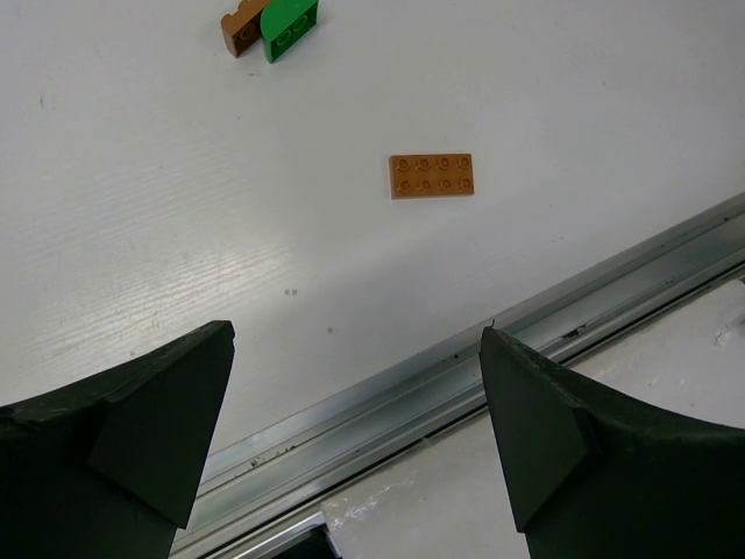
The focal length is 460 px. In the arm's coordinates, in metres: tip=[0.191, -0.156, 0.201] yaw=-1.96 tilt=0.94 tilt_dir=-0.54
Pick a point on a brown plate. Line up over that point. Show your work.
Brown plate: pixel (432, 176)
Going straight down, the gripper lands at: (316, 317)
Offset right in the picture: about 0.086 m
Offset up in the picture: about 0.107 m
Picture right, in the arm's axes = (cos(yaw), sin(yaw)) = (cos(-1.96), sin(-1.96)) = (-0.379, -0.925)
Picture up, in the arm's axes = (-sin(yaw), cos(yaw)) = (0.925, -0.379)
Move = offset right * picture right + offset up * picture up = 0.086 * (-0.379, -0.925) + 0.107 * (0.925, -0.379) = (0.066, -0.120) m
Target = tip + move = (0.191, -0.156) + (0.066, -0.120) = (0.257, -0.276) m
Length of the move = sqrt(0.066^2 + (-0.120)^2) = 0.137 m
Lined up before moving (within 0.02 m)? 0.137 >= 0.02, so no
